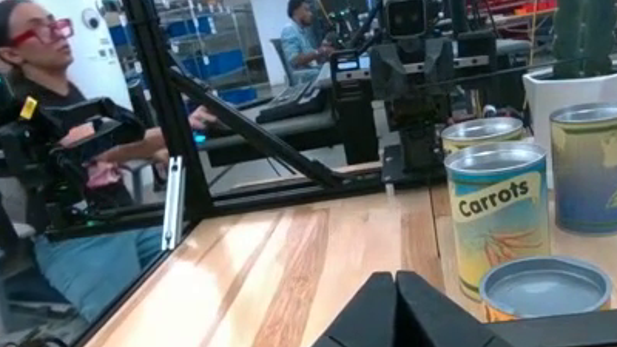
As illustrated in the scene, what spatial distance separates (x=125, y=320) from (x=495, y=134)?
1.378 ft

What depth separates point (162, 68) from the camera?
78.3 centimetres

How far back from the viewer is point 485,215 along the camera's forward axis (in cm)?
32.5

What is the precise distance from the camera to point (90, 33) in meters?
4.331

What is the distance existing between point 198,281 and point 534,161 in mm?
415

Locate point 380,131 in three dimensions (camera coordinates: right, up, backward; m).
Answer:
(0.157, 0.089, -1.092)

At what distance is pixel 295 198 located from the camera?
2.593 feet

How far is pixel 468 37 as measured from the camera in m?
0.560

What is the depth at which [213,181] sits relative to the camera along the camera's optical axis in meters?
0.939

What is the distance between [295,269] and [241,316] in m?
0.097

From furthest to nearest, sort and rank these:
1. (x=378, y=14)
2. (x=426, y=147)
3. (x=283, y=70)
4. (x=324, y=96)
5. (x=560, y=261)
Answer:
(x=283, y=70) → (x=324, y=96) → (x=426, y=147) → (x=378, y=14) → (x=560, y=261)

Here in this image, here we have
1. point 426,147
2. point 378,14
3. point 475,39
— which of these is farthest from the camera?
point 426,147

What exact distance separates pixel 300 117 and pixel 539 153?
979 millimetres

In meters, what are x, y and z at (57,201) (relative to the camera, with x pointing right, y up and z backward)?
(-0.426, -0.049, -0.893)

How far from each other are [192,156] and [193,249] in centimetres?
17.2

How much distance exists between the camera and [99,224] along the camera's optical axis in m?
0.865

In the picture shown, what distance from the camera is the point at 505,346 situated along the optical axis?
0.068m

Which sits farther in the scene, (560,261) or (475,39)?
(475,39)

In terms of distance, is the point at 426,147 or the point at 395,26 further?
the point at 426,147

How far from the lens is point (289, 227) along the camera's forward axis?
696 millimetres

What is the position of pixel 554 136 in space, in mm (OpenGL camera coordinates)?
(208, 31, -413)

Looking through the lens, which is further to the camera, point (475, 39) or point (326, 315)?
point (475, 39)

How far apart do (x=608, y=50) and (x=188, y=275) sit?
1.874ft
